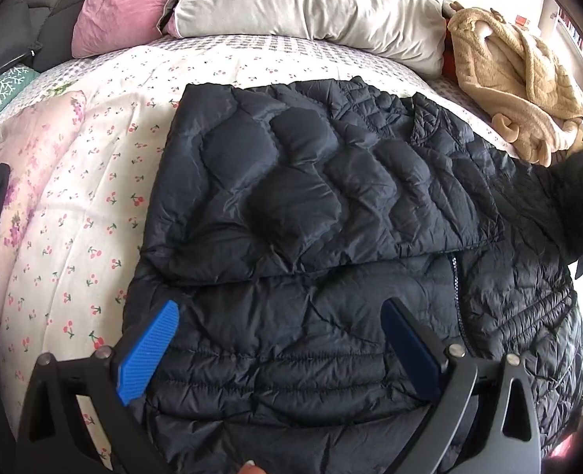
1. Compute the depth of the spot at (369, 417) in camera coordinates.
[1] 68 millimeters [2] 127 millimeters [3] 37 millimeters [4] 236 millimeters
2
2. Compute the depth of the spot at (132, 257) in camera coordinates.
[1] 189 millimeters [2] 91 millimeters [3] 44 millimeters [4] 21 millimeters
1
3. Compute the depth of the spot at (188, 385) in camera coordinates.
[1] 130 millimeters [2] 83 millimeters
1
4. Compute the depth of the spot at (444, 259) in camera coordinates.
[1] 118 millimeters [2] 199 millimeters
2
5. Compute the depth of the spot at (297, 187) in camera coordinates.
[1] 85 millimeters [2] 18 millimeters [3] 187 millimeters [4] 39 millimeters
3
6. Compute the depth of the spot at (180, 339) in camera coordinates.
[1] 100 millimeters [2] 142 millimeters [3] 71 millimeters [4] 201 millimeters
2
